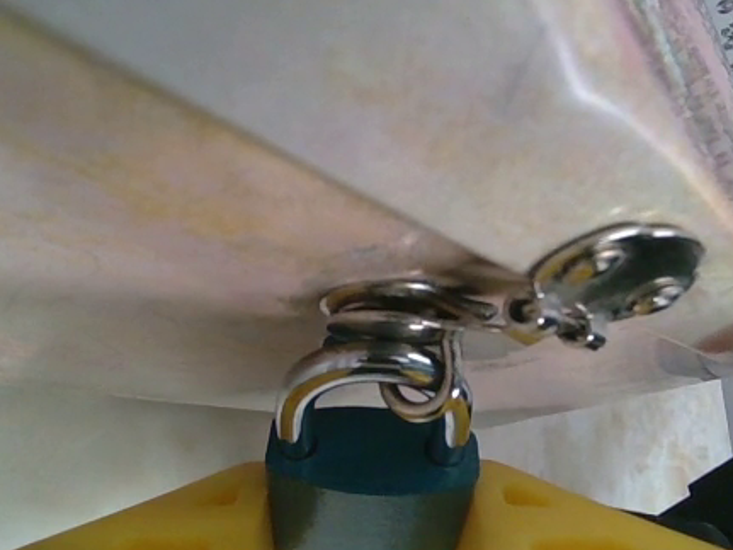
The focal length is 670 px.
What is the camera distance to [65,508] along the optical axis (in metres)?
0.13

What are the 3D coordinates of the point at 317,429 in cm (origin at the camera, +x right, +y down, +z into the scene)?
(-0.6, 1.9, 8.4)

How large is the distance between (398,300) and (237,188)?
0.076 ft

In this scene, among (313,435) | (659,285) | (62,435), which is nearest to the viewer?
(659,285)

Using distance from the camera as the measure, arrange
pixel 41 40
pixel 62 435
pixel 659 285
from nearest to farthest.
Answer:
pixel 41 40 < pixel 659 285 < pixel 62 435

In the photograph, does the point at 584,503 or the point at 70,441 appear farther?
the point at 70,441

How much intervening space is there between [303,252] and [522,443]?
23.4 centimetres

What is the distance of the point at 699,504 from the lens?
15.2 cm

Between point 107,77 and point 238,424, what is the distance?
13.1 centimetres

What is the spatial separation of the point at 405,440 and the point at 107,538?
0.04 m

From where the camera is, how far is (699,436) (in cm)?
49.8

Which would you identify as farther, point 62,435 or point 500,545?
point 62,435

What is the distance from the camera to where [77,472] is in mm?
128

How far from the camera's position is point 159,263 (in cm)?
6.2

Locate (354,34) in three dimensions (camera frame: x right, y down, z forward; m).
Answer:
(-0.001, -0.014, 0.038)

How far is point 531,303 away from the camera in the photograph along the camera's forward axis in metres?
0.06

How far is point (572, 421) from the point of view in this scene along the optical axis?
0.32 meters

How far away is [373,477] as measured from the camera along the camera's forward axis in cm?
7.8

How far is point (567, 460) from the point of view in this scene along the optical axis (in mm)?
307

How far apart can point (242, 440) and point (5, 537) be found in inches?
2.18

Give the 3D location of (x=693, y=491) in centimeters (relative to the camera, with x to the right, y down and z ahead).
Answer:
(7.5, 5.0, 15.5)

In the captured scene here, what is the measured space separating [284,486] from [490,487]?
0.03 meters

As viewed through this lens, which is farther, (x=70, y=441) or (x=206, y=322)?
(x=70, y=441)
